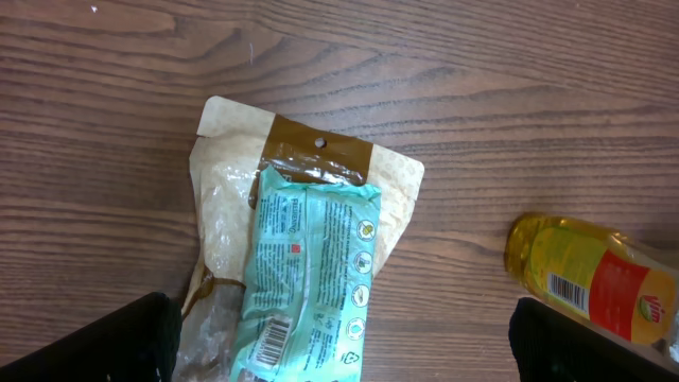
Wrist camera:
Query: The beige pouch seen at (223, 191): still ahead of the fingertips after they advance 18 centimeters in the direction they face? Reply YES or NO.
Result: NO.
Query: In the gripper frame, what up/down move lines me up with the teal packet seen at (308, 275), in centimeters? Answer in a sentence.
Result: The gripper's vertical error to the teal packet seen at (308, 275), expressed in its own frame, is 6.0 centimeters down.
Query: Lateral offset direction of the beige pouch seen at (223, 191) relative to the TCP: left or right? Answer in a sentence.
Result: The lateral correction needed for the beige pouch seen at (223, 191) is to the left.
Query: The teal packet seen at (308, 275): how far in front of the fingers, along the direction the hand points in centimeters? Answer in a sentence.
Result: The remaining forward travel before the fingers are even with the teal packet seen at (308, 275) is 8.8 centimeters.
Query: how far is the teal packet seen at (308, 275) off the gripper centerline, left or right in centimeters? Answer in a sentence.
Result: The TCP must translate sideways to align with the teal packet seen at (308, 275), by 1.8 centimeters to the left.
